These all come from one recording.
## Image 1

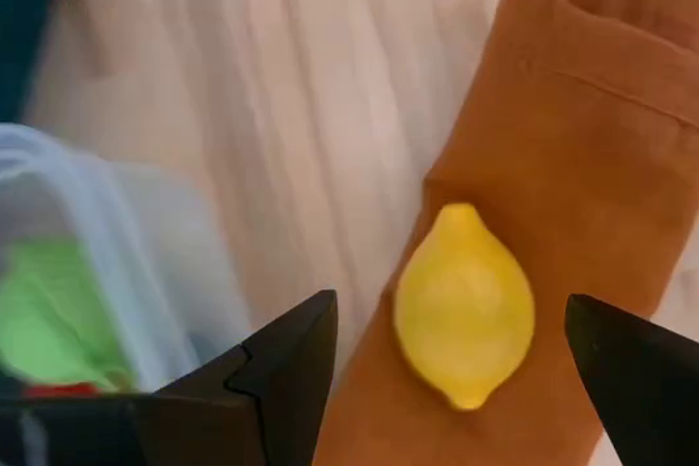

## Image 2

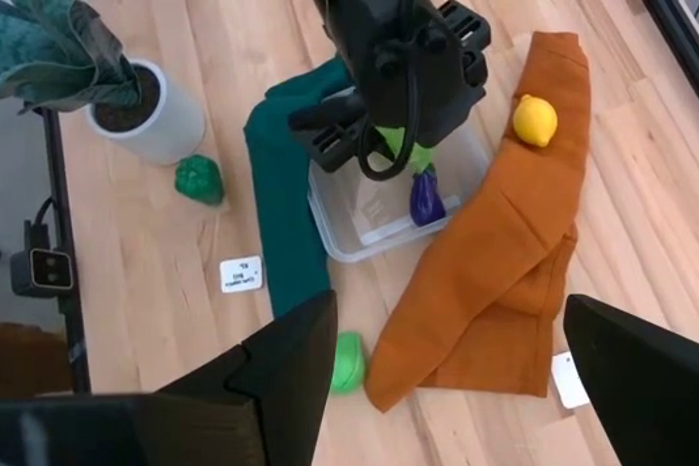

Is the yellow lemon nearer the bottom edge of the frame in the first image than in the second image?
yes
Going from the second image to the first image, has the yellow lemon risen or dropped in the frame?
dropped
